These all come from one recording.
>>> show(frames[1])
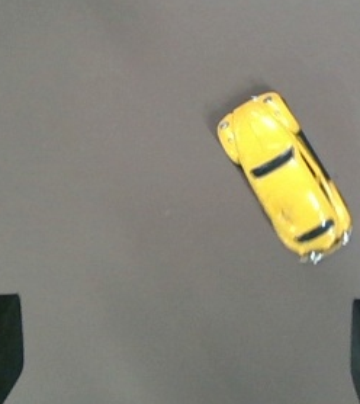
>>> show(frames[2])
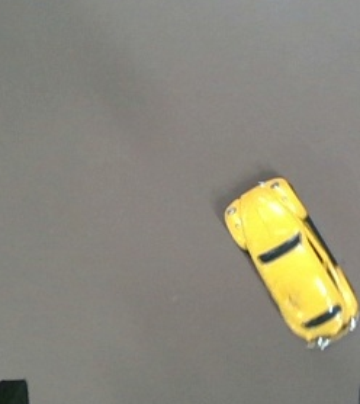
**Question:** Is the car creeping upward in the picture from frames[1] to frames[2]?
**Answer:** no

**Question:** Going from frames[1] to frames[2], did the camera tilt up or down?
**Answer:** up

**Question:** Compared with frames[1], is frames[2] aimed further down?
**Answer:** no

